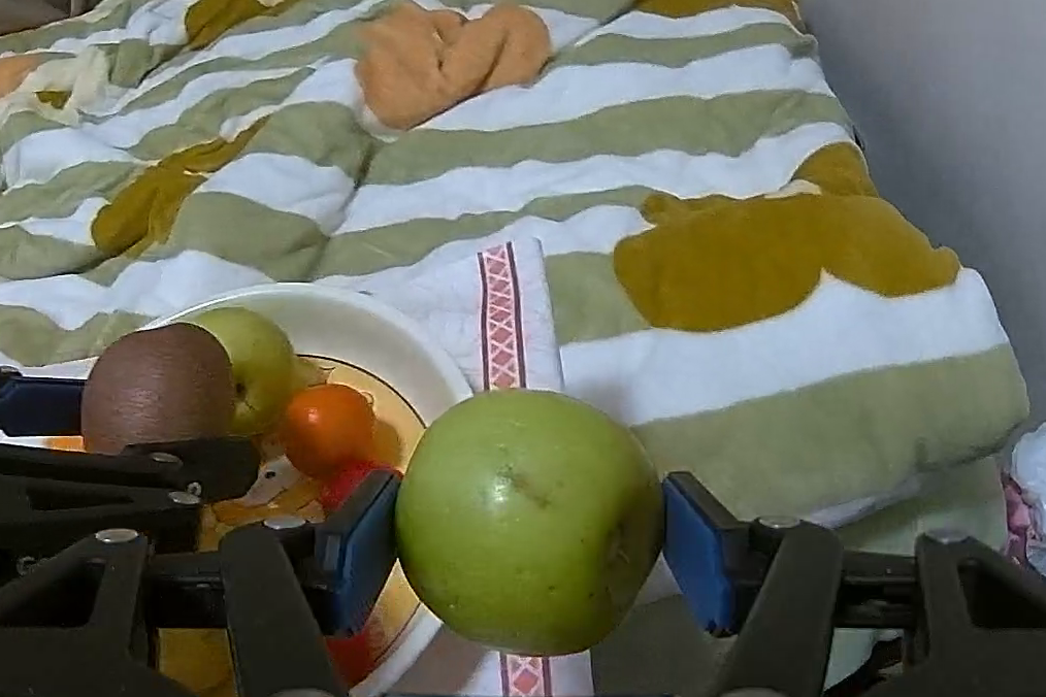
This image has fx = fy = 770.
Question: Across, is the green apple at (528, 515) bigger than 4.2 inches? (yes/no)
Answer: no

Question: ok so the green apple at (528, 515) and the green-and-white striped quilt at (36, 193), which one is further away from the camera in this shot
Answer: the green-and-white striped quilt

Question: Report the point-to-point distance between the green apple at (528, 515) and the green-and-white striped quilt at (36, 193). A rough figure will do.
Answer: 35 inches

